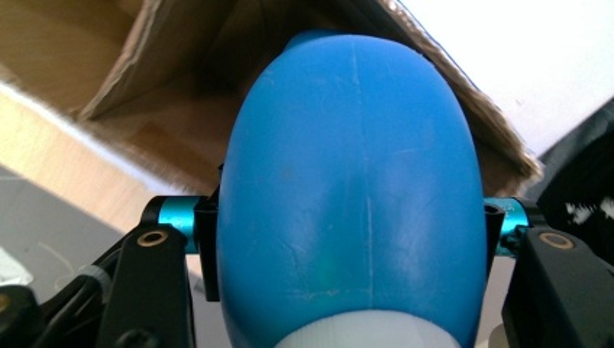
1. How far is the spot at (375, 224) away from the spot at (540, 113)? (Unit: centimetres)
The straight-line distance between the spot at (375, 224) and the spot at (540, 113) is 30.2 centimetres.
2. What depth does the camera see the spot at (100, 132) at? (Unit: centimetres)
The spot at (100, 132) appears at a camera distance of 10.9 centimetres.
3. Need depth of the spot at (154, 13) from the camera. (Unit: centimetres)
The spot at (154, 13) appears at a camera distance of 9.4 centimetres.
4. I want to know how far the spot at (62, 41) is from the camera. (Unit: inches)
In this image, the depth of the spot at (62, 41) is roughly 5.7 inches.
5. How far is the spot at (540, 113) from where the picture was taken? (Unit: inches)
The spot at (540, 113) sits 11.1 inches from the camera.
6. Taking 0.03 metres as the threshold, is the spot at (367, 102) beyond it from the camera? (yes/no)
Yes
